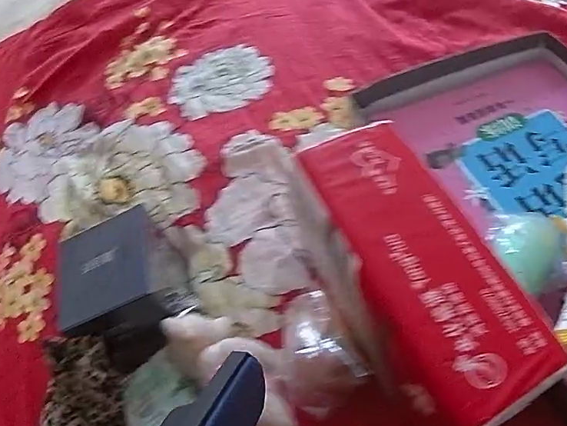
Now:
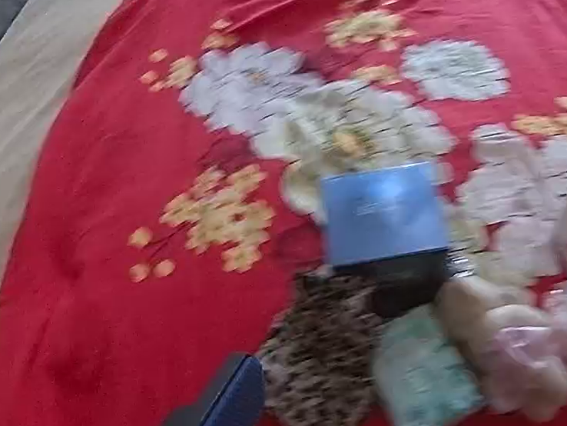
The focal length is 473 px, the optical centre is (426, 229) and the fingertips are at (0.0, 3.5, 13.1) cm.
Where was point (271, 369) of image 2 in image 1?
out of view
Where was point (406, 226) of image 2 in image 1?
[116, 277]
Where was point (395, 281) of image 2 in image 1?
[123, 333]
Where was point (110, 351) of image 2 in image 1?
out of view
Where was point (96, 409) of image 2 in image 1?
out of view
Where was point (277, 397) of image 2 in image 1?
out of view
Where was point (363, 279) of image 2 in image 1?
[90, 338]
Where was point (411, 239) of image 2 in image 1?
[118, 291]
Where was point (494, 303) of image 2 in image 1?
[211, 339]
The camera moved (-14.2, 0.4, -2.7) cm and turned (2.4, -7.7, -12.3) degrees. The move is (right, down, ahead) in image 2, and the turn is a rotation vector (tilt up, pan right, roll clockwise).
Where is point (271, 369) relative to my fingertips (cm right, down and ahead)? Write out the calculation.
Same point in image 1: out of view, so can't triangulate
Estimated depth: about 26.4 cm
Right of the camera: about -9.3 cm
Down from the camera: about 8.4 cm
Offset = (right, down, depth) - fingertips = (-9.3, 8.4, 26.4) - (0.0, 3.5, 13.1) = (-9.3, 4.9, 13.3) cm
Would the fingertips close on that exact spot? no
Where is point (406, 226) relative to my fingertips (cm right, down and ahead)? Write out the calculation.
Same point in image 1: (116, 277)
Lens distortion: too large to triangulate
Estimated depth: about 28.7 cm
Right of the camera = (x - centre x) * depth / focal length = (406 - 426) * 28.7 / 473 = -1.2 cm
Down from the camera = (y - centre y) * depth / focal length = (226 - 229) * 28.7 / 473 = -0.2 cm
Offset = (right, down, depth) - fingertips = (-1.2, -0.2, 28.7) - (0.0, 3.5, 13.1) = (-1.2, -3.7, 15.6) cm
Would the fingertips close on that exact spot? no
